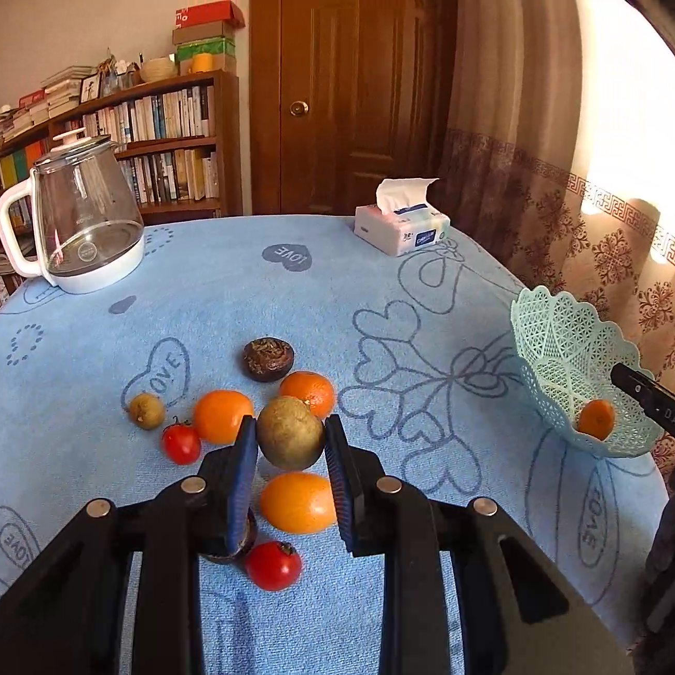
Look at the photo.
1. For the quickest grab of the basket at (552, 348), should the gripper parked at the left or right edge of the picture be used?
Right
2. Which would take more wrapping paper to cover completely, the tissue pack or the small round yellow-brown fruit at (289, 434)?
The tissue pack
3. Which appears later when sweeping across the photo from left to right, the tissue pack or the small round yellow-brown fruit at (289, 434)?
The tissue pack
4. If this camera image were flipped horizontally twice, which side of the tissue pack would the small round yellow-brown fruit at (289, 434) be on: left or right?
Left
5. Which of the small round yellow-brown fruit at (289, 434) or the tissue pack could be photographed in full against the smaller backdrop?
The small round yellow-brown fruit
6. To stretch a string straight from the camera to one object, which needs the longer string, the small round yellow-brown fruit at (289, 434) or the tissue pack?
The tissue pack
